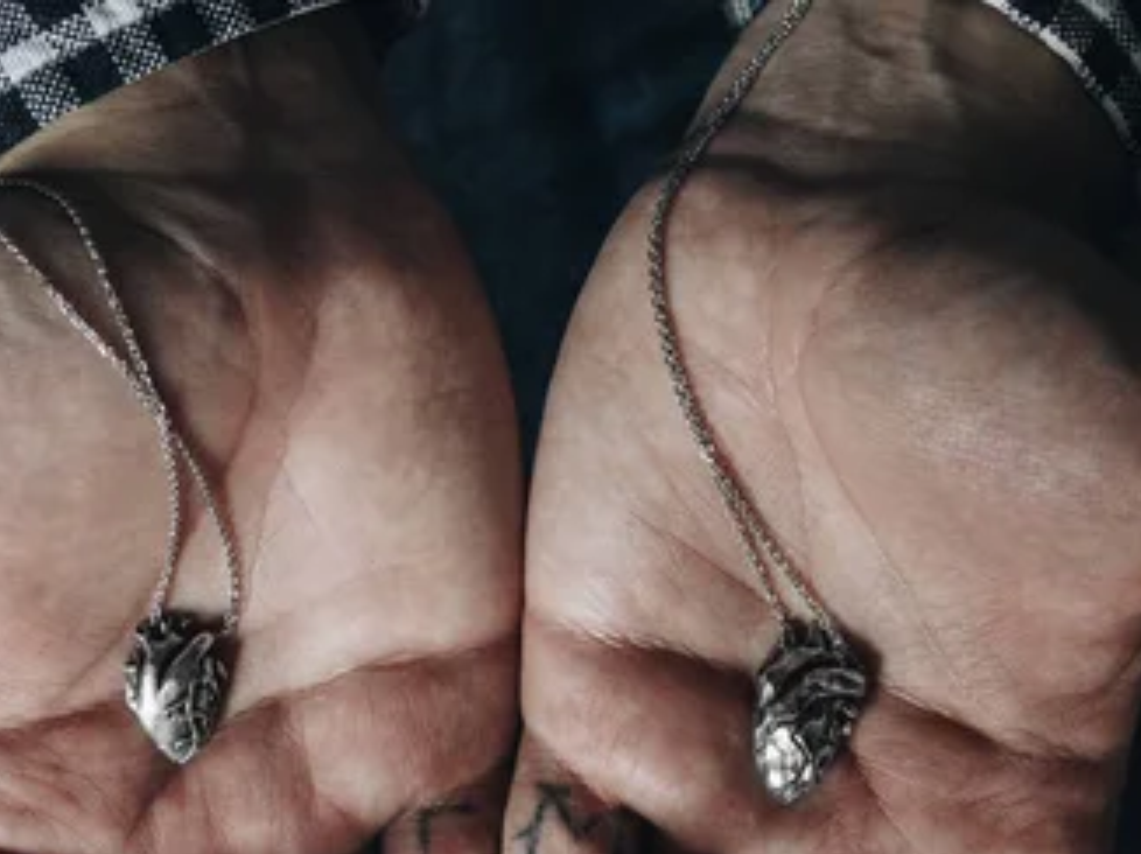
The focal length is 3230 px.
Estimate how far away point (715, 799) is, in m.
0.475
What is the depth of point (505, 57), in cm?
60.6
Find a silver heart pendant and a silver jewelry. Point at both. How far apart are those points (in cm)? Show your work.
Silver heart pendant: at (806, 708), depth ≈ 47.2 cm
Silver jewelry: at (162, 642), depth ≈ 48.3 cm
Gap in the image plane ≈ 9.6 cm
Depth gap = 48.3 - 47.2 = 1.1 cm
Distance = √(gap in the image plane² + depth gap²) = √(9.6² + 1.1²) = 9.7 cm
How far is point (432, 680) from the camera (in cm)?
48.9
